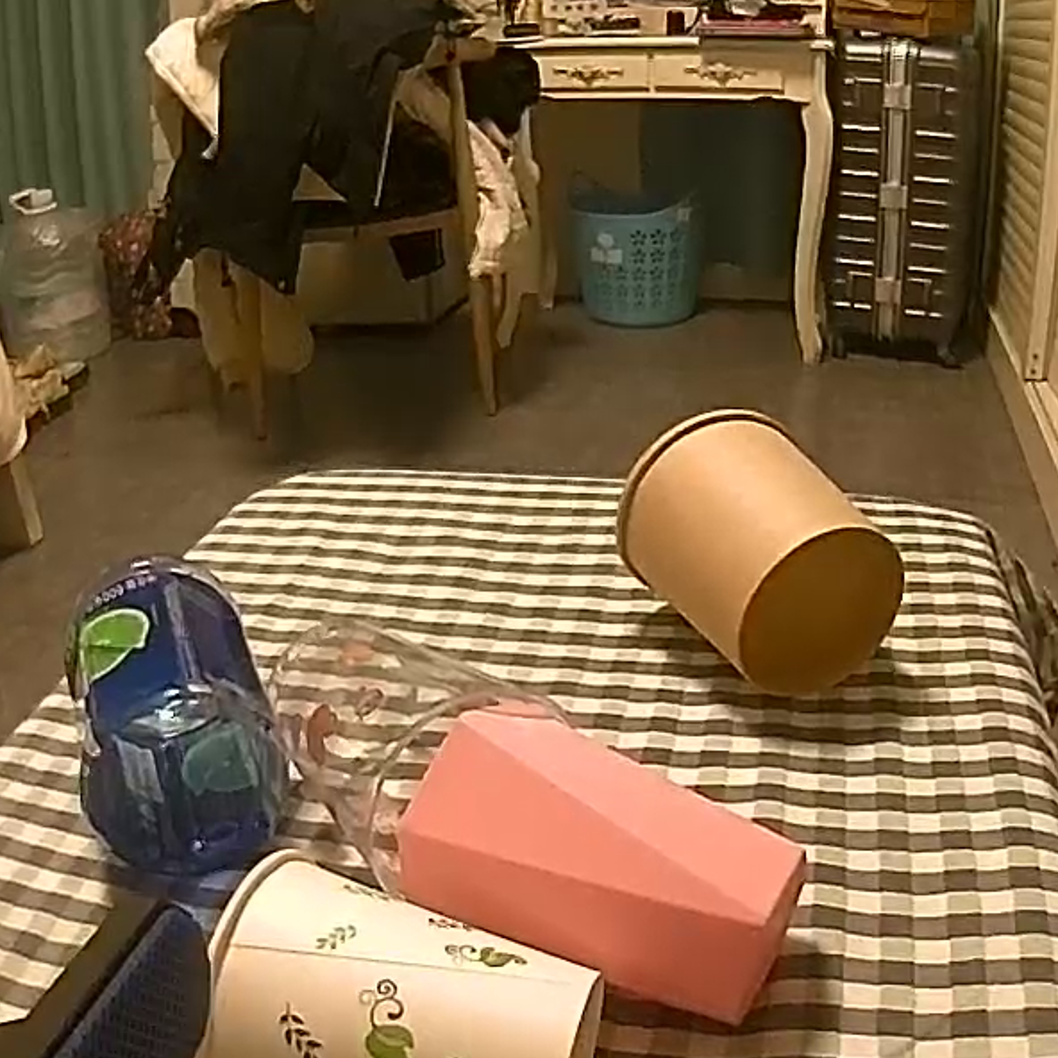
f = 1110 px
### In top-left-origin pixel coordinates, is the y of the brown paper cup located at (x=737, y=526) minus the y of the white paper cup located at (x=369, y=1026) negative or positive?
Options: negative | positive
negative

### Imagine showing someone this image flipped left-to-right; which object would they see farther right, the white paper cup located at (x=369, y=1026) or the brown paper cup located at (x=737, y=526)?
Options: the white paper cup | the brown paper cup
the white paper cup

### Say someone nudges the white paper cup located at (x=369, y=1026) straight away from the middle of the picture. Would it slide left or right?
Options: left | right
left

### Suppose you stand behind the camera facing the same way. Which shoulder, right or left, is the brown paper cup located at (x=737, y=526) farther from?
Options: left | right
left

